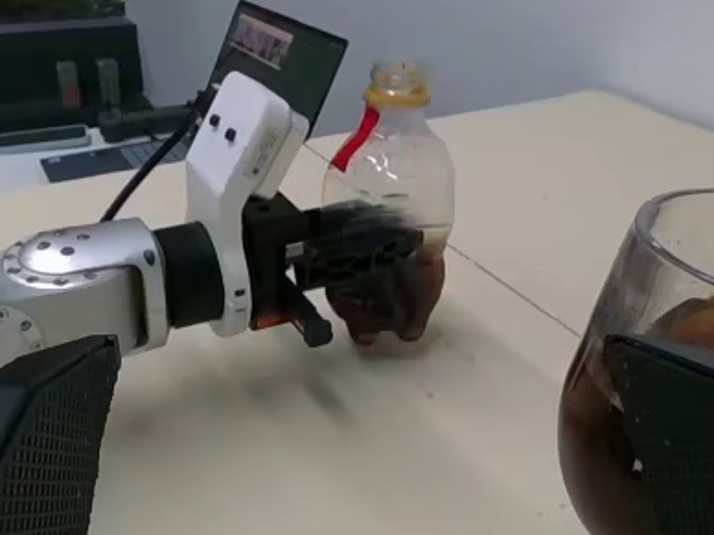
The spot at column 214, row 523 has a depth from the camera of 30.1 centimeters.
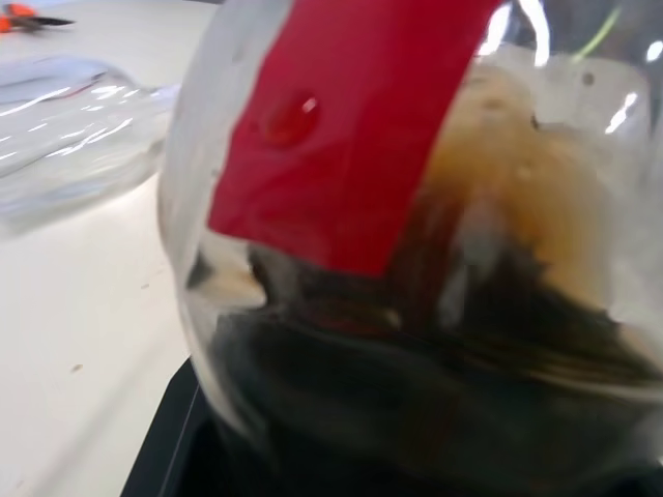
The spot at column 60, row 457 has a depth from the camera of 11.9 centimeters.
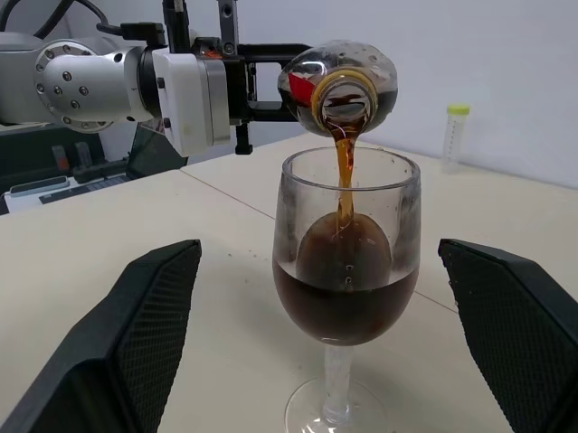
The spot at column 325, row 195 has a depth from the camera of 14.6 centimeters.
